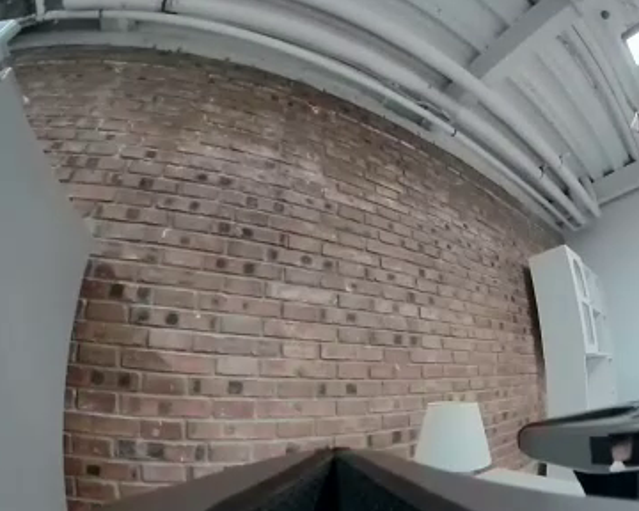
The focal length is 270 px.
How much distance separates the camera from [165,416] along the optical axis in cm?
53.4

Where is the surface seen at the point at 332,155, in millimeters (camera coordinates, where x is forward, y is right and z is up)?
(1136, 53, 422)

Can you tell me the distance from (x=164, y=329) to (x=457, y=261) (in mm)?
1238

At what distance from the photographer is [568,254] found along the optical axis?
4.224 feet

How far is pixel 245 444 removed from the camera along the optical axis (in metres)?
0.574

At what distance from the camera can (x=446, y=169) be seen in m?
1.531

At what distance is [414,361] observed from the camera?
893 mm

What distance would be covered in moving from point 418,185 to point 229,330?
1.115m

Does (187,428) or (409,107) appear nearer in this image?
(187,428)

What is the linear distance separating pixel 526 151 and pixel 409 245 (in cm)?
136.8

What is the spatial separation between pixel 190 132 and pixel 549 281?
1964 mm

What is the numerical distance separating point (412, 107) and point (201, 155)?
1065 mm

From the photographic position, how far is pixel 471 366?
1.007 m

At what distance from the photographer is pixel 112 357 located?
0.544 metres

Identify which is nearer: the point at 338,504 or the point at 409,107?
the point at 338,504

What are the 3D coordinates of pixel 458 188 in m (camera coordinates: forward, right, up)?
(1.506, 0.808, 0.421)

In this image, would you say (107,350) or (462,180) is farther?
(462,180)

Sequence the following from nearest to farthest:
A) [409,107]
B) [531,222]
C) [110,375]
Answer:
1. [110,375]
2. [409,107]
3. [531,222]

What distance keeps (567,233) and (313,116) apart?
9.706 ft

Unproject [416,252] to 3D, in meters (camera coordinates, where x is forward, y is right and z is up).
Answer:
(1.114, 0.409, 0.021)

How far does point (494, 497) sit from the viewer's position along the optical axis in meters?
0.046

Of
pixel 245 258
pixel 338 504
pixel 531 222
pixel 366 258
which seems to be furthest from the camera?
pixel 531 222

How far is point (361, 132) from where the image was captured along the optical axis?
1293 millimetres
